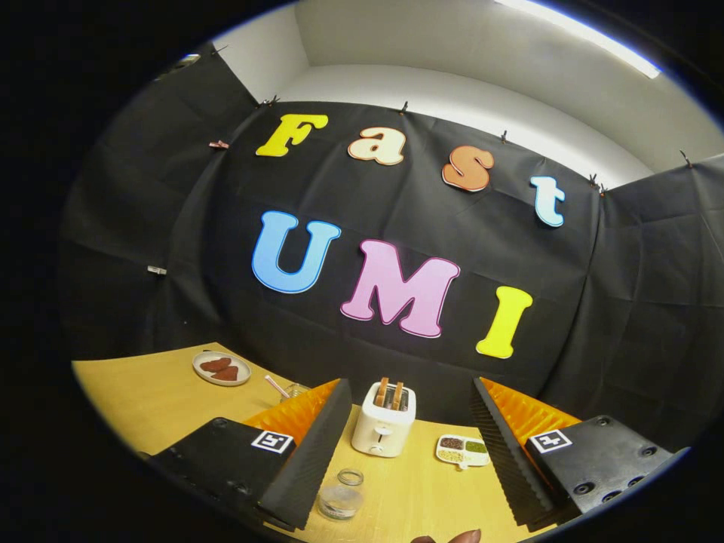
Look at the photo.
Question: Need depth of the straw @ <273, 382> from the camera.
A: 23.9cm B: 51.5cm
Answer: B

Question: Need depth of point <234, 354> from the camera.
A: 53.4cm B: 85.8cm C: 137.8cm
Answer: B

Question: Need depth of the small divided dish @ <462, 449> from the camera.
A: 44.6cm B: 28.4cm
Answer: A

Question: Need depth of point <265, 434> from the camera.
A: 6.9cm B: 3.3cm C: 30.9cm D: 14.6cm
Answer: A

